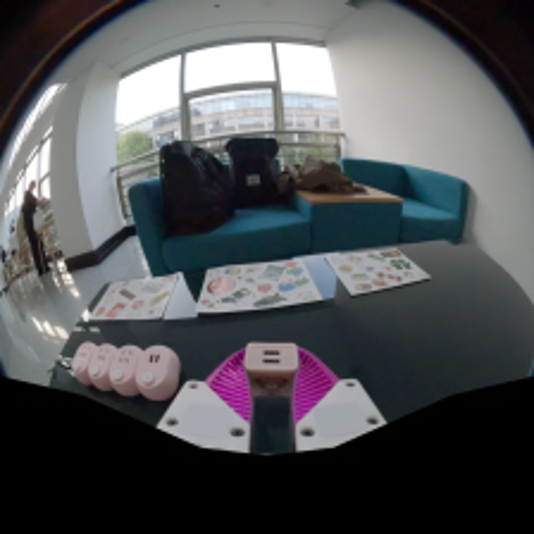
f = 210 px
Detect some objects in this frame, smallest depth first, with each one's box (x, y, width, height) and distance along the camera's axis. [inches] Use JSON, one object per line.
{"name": "pink power strip", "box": [72, 343, 109, 58], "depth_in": 7.3}
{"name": "sticker sheet", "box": [91, 274, 88, 48], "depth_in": 14.6}
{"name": "sticker sheet", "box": [195, 260, 127, 52], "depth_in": 15.2}
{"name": "sticker sheet", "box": [327, 248, 104, 48], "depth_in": 15.5}
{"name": "black backpack", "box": [160, 141, 74, 95], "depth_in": 27.3}
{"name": "teal sofa", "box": [129, 176, 181, 101], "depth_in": 29.9}
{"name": "brown cloth", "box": [277, 155, 88, 38], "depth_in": 31.4}
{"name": "teal sofa", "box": [339, 157, 131, 86], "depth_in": 40.6}
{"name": "black backpack", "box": [224, 138, 60, 69], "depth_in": 41.0}

